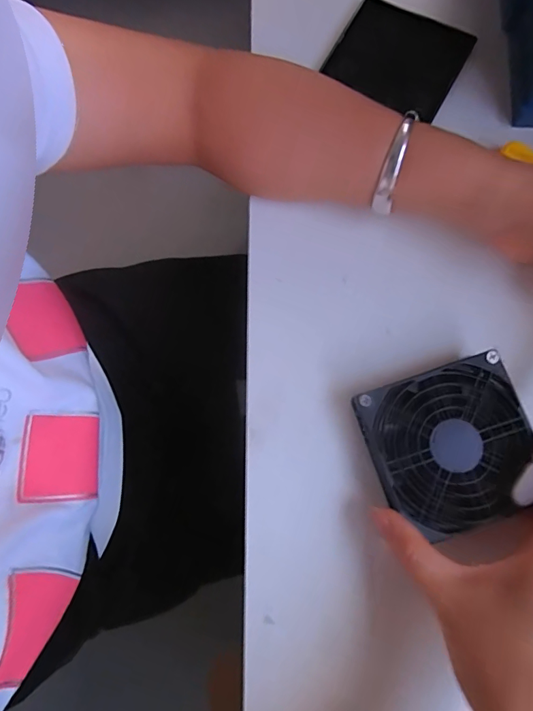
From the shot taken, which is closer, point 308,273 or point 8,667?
point 8,667

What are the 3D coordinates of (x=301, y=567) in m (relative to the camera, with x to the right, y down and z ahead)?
(0.023, 0.134, 0.283)

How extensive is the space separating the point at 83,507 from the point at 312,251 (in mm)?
234

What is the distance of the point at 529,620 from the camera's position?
7.94 inches

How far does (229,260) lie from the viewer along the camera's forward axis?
1.901 ft

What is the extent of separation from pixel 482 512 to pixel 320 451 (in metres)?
0.099

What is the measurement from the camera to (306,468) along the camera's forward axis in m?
0.290

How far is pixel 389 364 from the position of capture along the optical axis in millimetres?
295

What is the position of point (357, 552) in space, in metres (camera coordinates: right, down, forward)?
(0.057, 0.123, 0.277)

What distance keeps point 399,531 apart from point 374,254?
180 mm

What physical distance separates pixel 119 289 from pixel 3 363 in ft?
0.955

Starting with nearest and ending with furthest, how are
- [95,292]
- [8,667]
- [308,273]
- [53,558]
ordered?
1. [8,667]
2. [53,558]
3. [308,273]
4. [95,292]

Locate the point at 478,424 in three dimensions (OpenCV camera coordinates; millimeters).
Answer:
(127, 41, 259)

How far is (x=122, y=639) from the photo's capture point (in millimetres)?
493

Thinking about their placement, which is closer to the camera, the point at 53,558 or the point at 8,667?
the point at 8,667

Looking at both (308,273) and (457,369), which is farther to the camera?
(308,273)

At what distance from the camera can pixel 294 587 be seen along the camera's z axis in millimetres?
282

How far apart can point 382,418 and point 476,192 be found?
145mm

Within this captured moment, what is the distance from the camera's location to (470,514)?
0.253 metres

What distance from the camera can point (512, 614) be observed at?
0.206 metres

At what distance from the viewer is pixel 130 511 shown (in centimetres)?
46.7

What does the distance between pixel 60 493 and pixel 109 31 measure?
0.922ft

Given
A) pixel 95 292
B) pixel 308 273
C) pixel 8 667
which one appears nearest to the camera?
pixel 8 667
